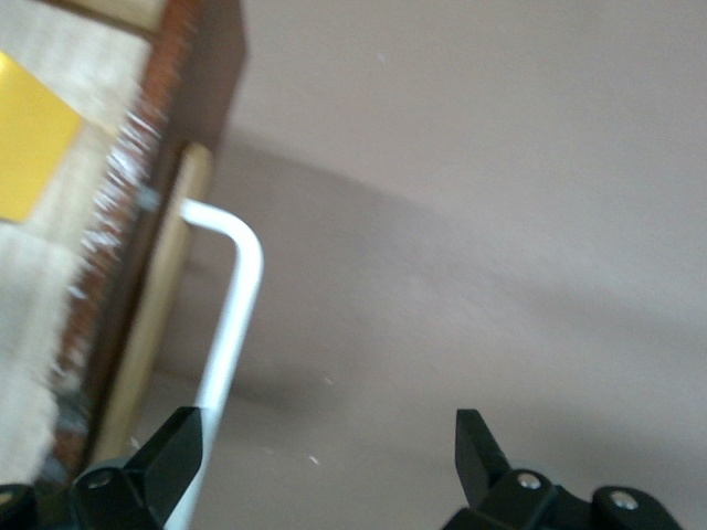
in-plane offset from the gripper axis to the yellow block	4.4 inches left, 4.6 inches up.
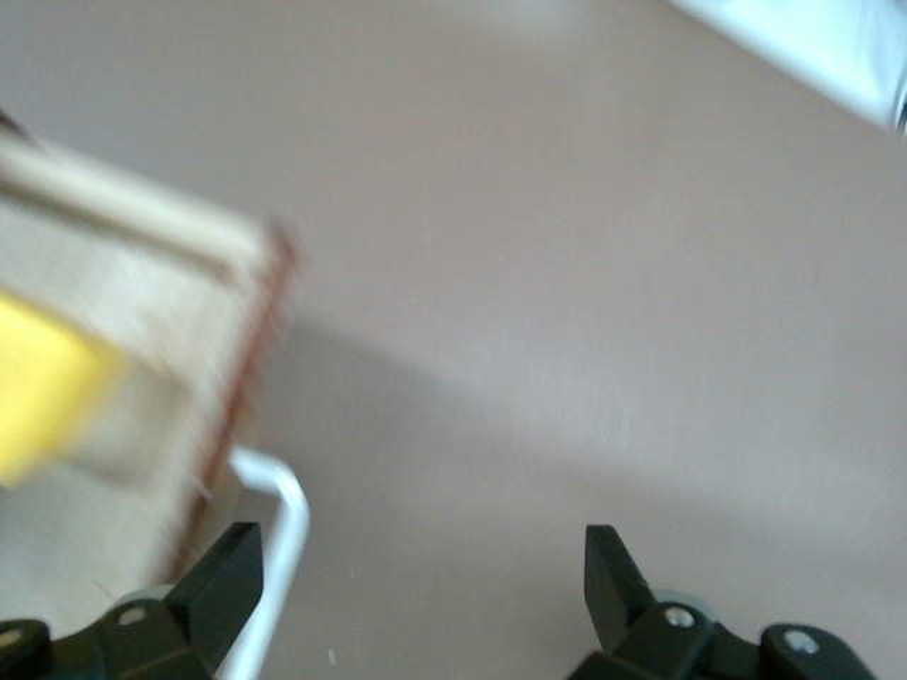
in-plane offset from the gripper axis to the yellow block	4.3 inches left, 2.2 inches up.
